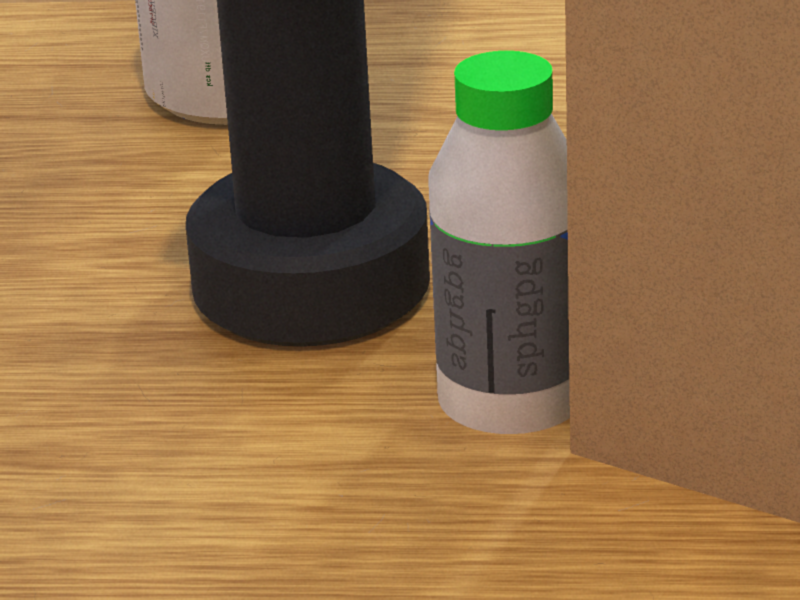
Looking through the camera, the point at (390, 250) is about 811 mm away.
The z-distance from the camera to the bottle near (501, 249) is 733 mm.
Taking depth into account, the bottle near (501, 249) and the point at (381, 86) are 281 mm apart.
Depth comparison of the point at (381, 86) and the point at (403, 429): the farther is the point at (381, 86).
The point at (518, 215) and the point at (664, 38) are 86 mm apart.
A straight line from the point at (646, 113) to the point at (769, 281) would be 60 mm long.
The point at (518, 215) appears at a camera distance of 728 mm.
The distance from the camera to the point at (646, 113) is 681 mm.
